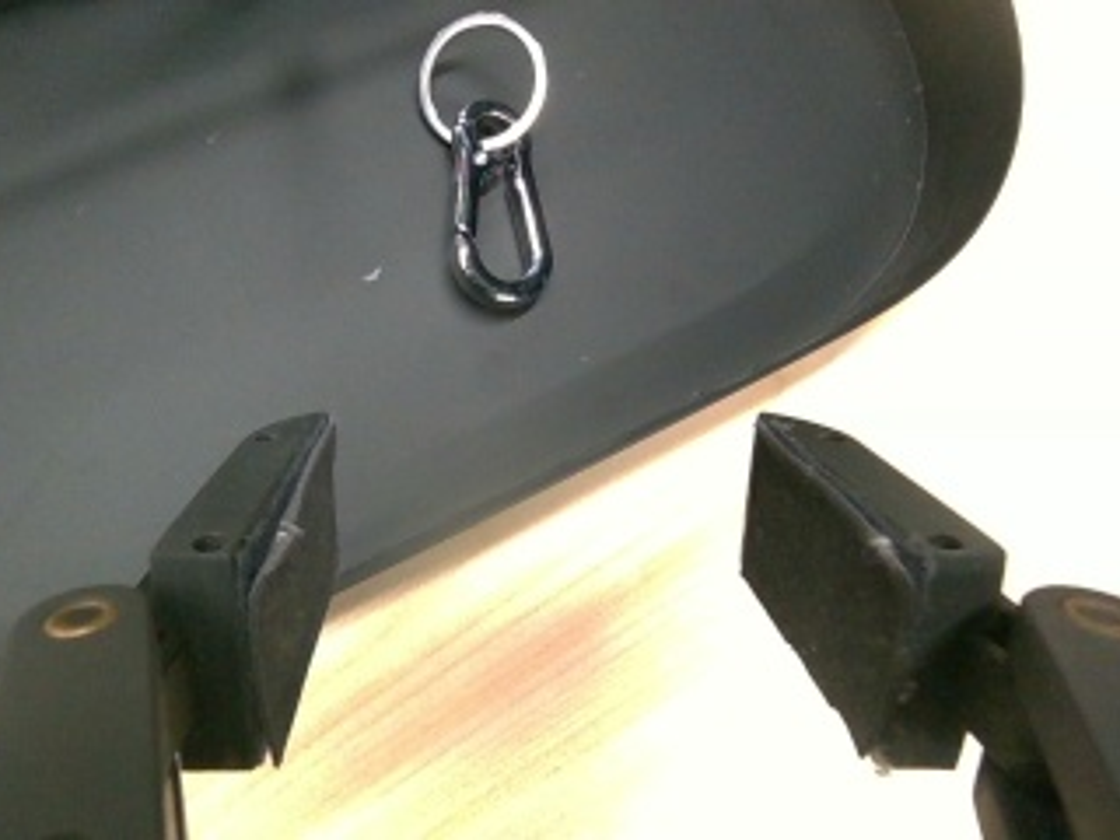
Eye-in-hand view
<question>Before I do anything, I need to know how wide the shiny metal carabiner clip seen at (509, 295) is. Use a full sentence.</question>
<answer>The real width of the shiny metal carabiner clip seen at (509, 295) is roughly 0.7 inches.</answer>
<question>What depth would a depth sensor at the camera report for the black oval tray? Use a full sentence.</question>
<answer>Relative to the camera, the black oval tray sits at a depth of 6.5 inches.</answer>
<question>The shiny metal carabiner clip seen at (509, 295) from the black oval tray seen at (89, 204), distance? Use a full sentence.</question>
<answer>Measured point to point, the shiny metal carabiner clip seen at (509, 295) and the black oval tray seen at (89, 204) are 3.7 inches apart.</answer>
